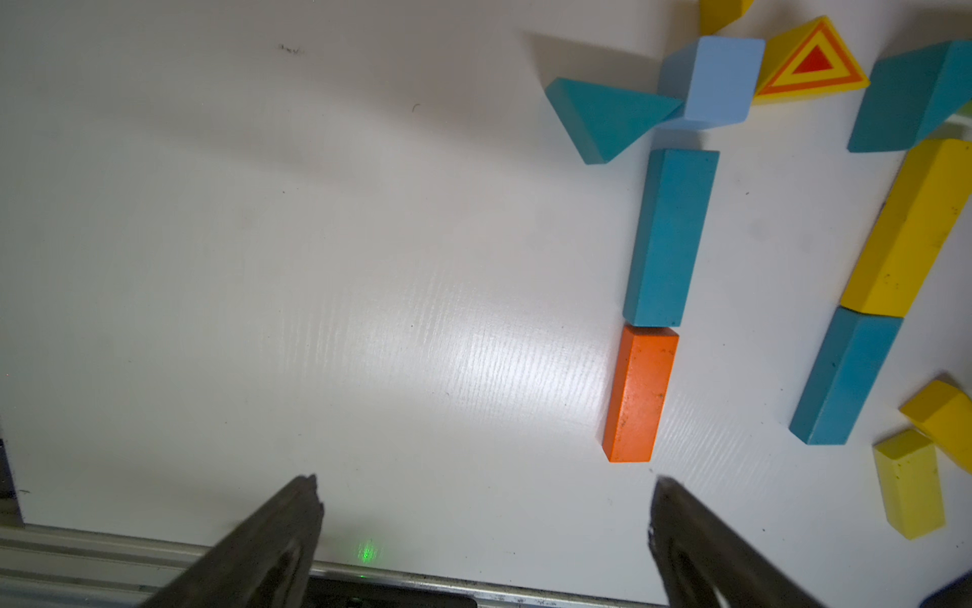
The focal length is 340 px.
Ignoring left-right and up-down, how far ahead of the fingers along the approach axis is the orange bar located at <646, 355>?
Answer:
approx. 10.7 cm
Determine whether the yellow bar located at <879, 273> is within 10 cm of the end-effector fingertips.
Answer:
no
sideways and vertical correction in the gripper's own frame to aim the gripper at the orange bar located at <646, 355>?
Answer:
9.7 cm right, 3.1 cm down
